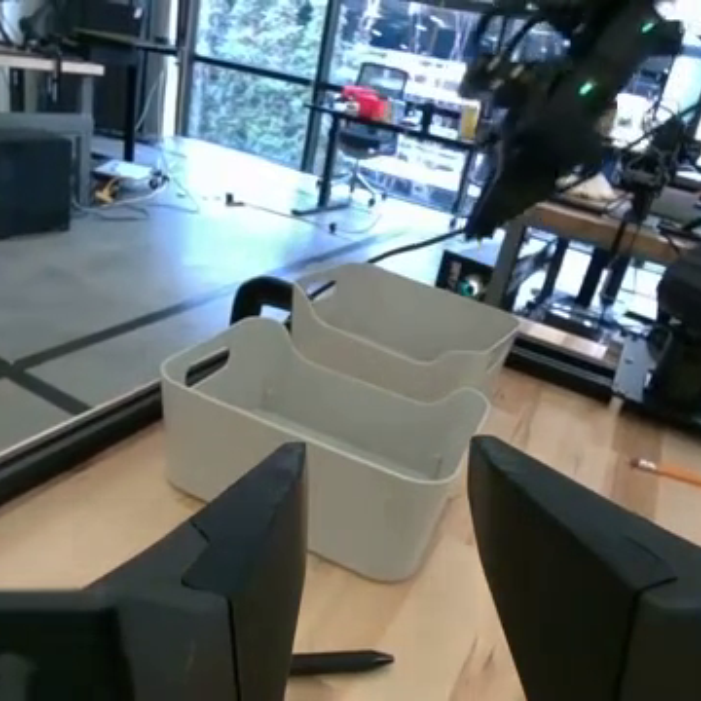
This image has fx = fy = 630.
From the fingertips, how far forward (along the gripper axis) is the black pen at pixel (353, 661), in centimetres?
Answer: Estimated 14.5 centimetres.
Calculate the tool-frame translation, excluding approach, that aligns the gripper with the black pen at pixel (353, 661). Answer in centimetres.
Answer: Shift 0.2 centimetres to the right and 19.3 centimetres down.
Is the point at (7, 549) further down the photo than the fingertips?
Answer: Yes.
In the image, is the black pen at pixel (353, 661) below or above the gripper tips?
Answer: In the image, the black pen at pixel (353, 661) is below the gripper tips.
